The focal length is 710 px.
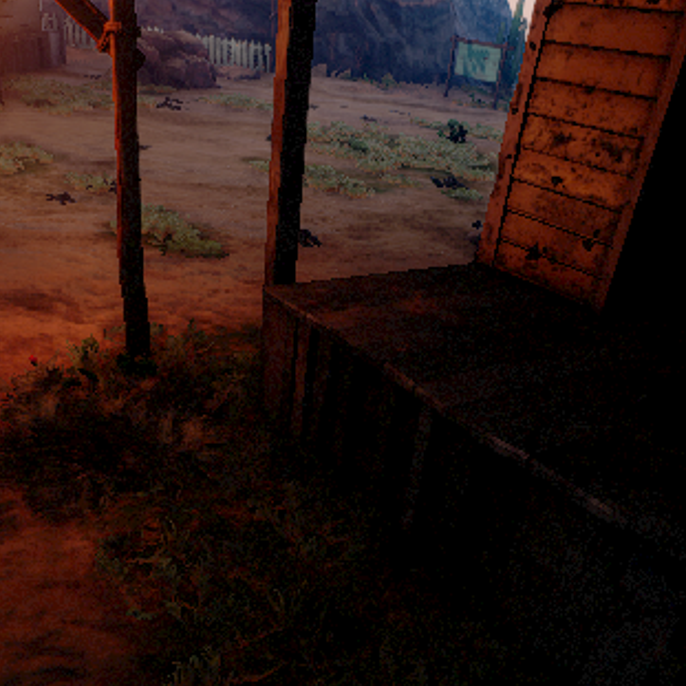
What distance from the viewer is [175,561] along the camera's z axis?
139 inches

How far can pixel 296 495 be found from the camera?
13.6ft

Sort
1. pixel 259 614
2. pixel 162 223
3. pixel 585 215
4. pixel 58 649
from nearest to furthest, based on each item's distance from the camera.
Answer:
pixel 58 649, pixel 259 614, pixel 585 215, pixel 162 223

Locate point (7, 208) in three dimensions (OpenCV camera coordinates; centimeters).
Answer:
(-413, -156, 921)

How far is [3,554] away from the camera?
11.3ft

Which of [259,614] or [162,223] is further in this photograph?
[162,223]

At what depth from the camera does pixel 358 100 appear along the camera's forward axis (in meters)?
25.8

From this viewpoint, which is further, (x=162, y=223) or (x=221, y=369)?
(x=162, y=223)

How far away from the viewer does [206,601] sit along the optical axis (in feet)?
10.9

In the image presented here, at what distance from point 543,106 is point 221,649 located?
4.08 m

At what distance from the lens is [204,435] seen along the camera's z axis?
413cm

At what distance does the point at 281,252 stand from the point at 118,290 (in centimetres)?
308

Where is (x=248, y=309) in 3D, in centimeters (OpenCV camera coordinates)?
(-91, -26, 697)

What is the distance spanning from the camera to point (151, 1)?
101 feet

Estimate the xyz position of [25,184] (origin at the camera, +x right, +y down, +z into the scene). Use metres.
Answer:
(-4.42, -2.10, 10.45)

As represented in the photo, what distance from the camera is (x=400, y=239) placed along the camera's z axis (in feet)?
33.5

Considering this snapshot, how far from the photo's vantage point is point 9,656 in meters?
2.88

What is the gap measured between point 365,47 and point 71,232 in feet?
87.1

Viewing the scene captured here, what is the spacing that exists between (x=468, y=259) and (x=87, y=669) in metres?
7.72

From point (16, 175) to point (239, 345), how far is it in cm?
645

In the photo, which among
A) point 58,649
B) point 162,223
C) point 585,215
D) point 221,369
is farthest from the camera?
point 162,223

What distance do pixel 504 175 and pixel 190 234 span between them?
4.58 m

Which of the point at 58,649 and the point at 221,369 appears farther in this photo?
the point at 221,369
